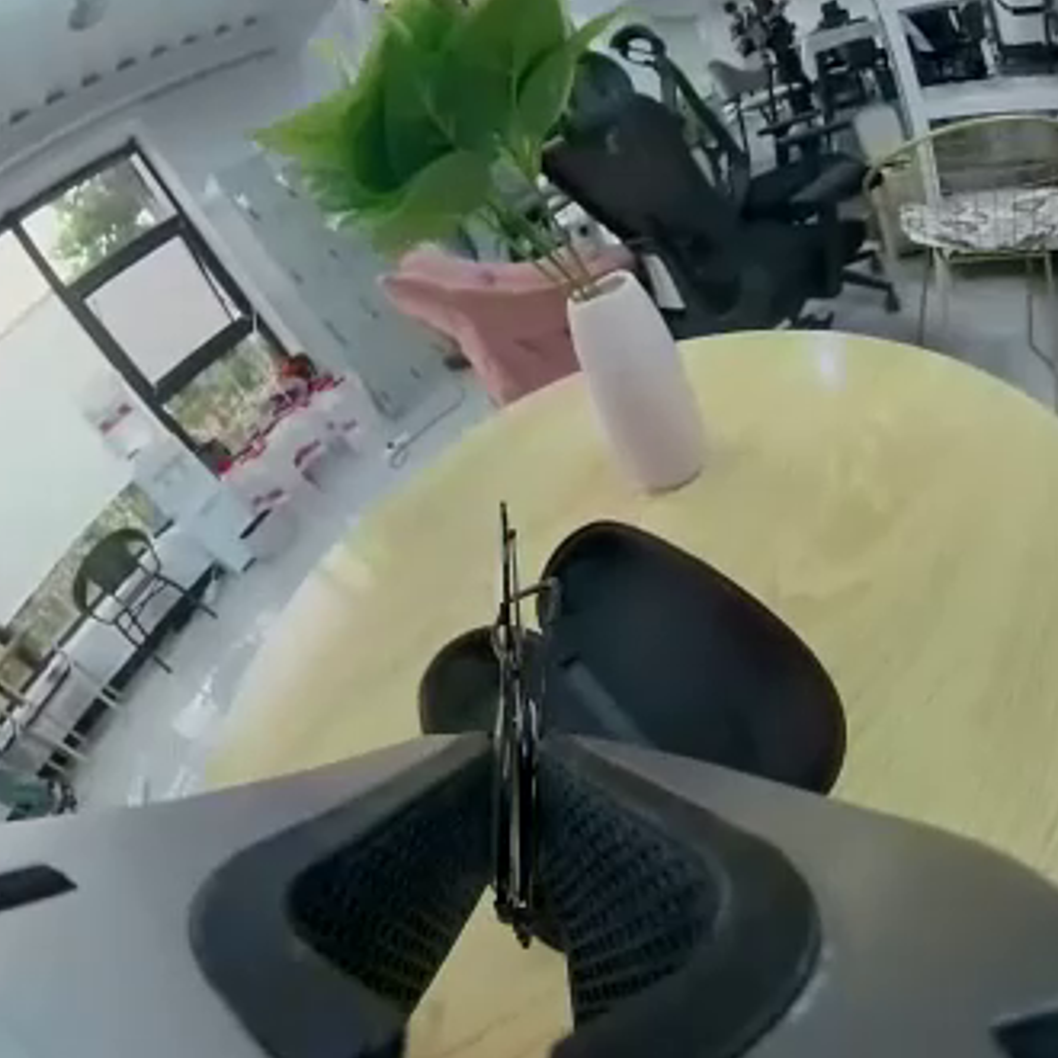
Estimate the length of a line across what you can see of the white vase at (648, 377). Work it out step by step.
True size ≈ 5.3 cm
Endpoints: (590, 398), (681, 366)
Size in the image = √((681 − 590)² + (398 − 366)²) = 96 px
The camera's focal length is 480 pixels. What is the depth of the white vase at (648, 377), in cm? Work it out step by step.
Distance = focal length × true size / size in the image = 480 × 5.3 / 96 = 26.5 cm
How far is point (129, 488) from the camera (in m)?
2.47
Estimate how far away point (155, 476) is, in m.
2.19
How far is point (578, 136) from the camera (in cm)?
85.2
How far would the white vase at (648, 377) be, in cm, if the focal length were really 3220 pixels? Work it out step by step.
Distance = focal length × true size / size in the image = 3220 × 5.3 / 96 = 177.8 cm
